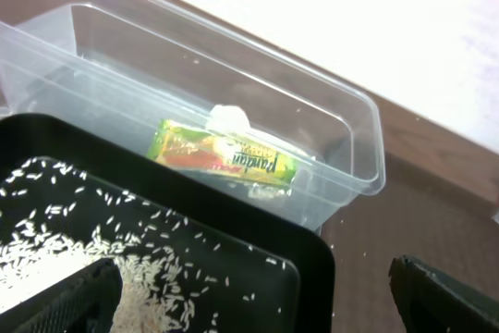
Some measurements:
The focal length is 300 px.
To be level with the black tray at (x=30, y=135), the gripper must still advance 0.154 m.
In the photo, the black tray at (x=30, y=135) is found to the left of the gripper.
